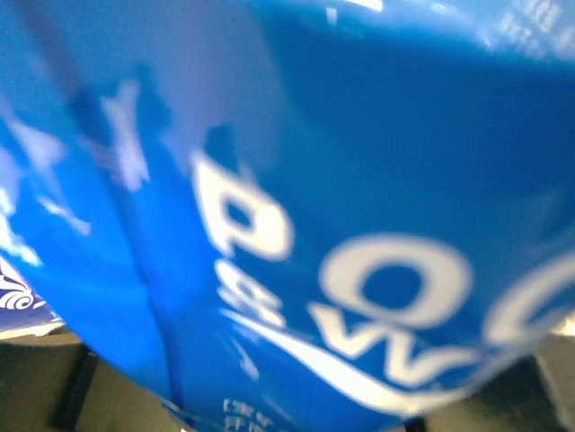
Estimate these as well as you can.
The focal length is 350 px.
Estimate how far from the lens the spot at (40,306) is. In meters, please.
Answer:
0.28
